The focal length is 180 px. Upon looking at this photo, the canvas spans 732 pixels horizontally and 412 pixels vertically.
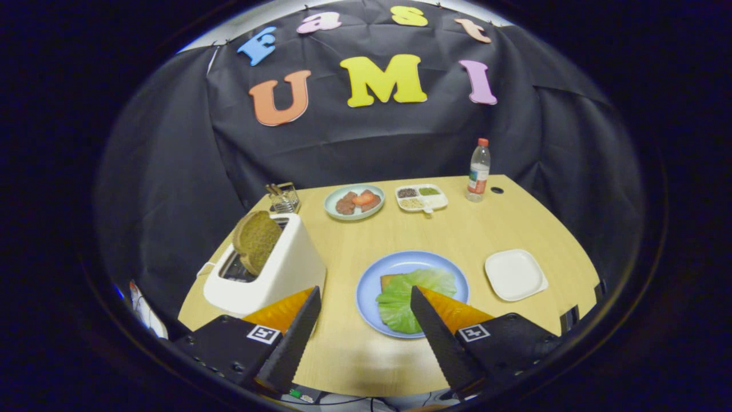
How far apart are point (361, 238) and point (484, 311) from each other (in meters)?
0.37

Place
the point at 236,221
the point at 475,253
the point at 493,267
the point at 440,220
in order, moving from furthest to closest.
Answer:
the point at 236,221 > the point at 440,220 > the point at 475,253 > the point at 493,267

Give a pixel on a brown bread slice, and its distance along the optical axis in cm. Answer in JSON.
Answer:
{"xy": [255, 240], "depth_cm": 22.2}

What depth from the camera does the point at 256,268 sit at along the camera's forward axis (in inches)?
7.96

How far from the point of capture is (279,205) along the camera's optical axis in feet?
1.90

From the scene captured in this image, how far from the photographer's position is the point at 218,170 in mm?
669

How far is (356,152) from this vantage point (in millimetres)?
816

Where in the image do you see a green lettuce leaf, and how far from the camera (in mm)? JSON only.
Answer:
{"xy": [398, 299], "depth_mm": 287}

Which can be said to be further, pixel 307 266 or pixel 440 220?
pixel 440 220

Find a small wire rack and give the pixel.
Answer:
(283, 197)

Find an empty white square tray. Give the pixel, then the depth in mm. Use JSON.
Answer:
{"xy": [515, 275], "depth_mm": 292}

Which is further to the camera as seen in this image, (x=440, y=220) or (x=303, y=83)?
(x=303, y=83)

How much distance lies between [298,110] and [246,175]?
0.48m

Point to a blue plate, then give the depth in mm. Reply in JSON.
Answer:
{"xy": [400, 262], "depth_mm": 381}

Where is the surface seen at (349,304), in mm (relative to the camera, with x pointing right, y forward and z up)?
(-44, 317, -212)

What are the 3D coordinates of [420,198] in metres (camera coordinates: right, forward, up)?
(0.165, 0.602, 0.046)

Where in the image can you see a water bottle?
[478,170]

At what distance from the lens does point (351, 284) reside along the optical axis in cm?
36.4

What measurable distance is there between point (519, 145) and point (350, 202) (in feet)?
3.25

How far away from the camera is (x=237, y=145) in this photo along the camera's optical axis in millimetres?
699

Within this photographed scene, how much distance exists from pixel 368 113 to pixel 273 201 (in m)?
0.58

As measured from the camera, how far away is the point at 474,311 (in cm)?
8.7

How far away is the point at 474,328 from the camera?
6.3 centimetres
